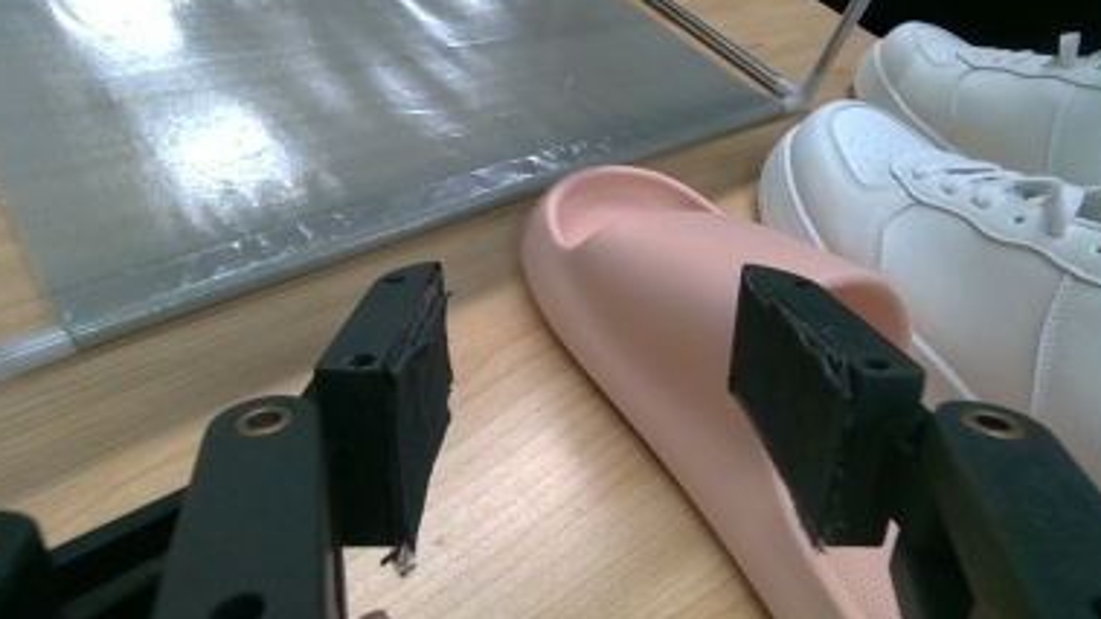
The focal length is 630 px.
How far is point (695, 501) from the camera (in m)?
0.223
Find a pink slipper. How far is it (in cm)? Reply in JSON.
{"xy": [634, 254], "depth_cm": 22.4}
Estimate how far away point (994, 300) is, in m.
0.241
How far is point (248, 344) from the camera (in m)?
0.231
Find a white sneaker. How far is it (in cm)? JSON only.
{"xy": [1021, 257], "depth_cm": 23.6}
